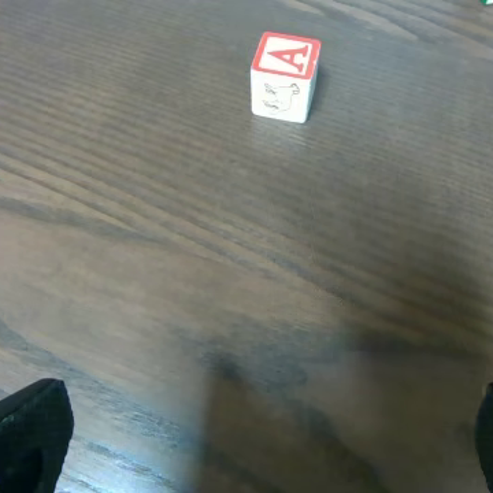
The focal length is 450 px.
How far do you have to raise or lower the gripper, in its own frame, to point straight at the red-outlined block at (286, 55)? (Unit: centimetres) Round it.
up 6
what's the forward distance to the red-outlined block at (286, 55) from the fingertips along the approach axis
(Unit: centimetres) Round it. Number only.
17
